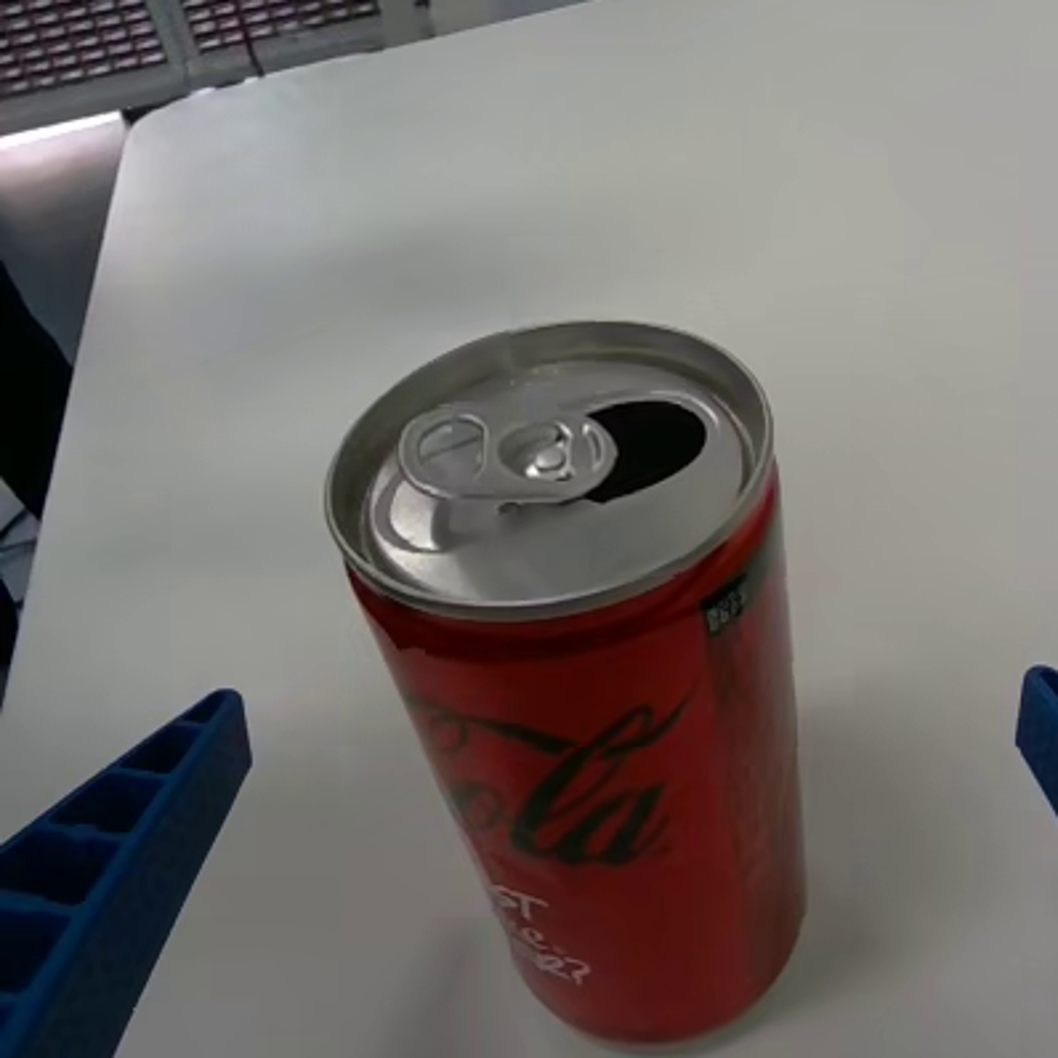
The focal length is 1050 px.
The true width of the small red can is 5 cm.
